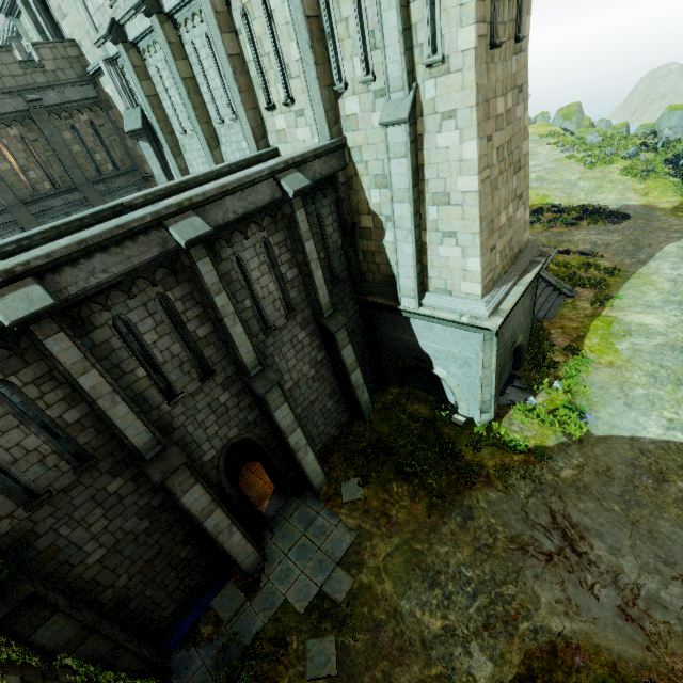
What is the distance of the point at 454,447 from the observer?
12.3 meters

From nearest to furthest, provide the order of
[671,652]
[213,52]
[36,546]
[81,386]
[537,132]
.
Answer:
[81,386], [36,546], [671,652], [213,52], [537,132]

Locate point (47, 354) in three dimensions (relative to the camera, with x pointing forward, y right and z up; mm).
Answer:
(6184, -5324, -242)

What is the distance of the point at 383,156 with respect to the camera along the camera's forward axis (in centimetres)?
995

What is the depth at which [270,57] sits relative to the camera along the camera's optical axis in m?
10.6

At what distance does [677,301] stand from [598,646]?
16032 mm

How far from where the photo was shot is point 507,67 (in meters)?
8.64

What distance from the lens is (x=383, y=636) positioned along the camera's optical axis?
9.13 meters

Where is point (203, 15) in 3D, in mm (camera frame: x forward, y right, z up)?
(11258, -4556, 10748)

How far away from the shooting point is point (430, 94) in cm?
833

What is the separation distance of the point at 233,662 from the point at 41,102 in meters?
23.8

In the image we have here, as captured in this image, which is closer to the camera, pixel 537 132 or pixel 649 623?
pixel 649 623

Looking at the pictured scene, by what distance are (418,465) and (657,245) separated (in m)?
21.0

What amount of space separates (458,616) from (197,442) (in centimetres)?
834

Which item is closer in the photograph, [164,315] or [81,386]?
[81,386]

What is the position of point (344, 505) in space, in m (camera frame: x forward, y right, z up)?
(11.90, 0.09, -5.71)

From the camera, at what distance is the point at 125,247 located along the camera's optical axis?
692 cm

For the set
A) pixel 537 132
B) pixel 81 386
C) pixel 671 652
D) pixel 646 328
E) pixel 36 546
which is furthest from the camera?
pixel 537 132

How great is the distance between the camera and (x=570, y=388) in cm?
1359

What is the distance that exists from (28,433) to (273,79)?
38.6ft

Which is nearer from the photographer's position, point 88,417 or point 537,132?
point 88,417

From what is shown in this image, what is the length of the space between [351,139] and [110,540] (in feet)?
41.3

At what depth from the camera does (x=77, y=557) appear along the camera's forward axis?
7812mm
